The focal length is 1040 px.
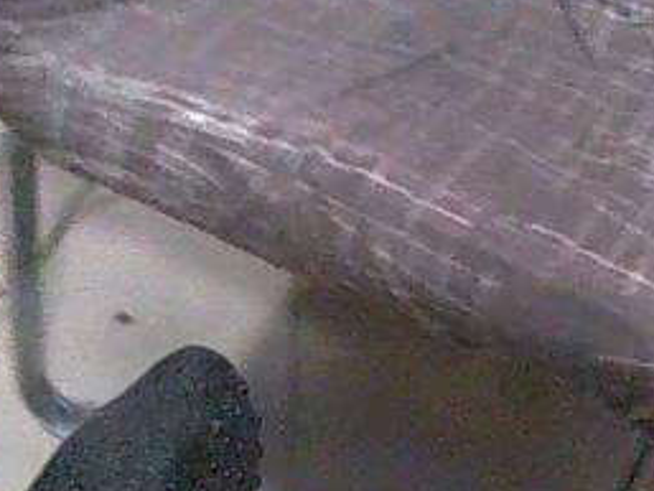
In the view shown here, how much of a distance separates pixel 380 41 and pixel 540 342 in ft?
0.569

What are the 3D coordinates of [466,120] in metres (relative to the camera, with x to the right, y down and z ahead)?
(0.065, -0.057, 0.481)

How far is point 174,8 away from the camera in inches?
21.04

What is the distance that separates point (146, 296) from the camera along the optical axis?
2.992ft

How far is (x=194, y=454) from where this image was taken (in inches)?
3.27

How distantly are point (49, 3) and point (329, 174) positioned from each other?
0.171 metres

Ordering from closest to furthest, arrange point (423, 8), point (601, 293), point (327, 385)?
point (601, 293)
point (423, 8)
point (327, 385)

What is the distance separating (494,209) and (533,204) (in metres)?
0.017

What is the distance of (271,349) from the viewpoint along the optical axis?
88.1 centimetres

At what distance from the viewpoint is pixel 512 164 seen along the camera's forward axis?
0.462 meters

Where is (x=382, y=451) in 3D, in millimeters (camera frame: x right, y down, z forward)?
(45, 166, 826)

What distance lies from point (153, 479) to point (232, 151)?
1.368 feet

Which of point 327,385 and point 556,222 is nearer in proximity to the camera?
point 556,222

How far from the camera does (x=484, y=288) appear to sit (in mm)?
447

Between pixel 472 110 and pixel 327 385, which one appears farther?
pixel 327 385

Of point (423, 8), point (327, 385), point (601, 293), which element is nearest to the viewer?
point (601, 293)

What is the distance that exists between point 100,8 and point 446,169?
0.199 meters

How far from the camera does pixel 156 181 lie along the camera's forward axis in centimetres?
52.0

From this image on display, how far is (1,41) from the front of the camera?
0.526 m

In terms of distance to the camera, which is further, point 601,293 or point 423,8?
point 423,8

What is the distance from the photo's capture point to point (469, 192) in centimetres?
45.1

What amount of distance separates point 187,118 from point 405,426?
0.422m

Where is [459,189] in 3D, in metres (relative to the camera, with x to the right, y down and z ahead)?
(0.058, -0.024, 0.451)
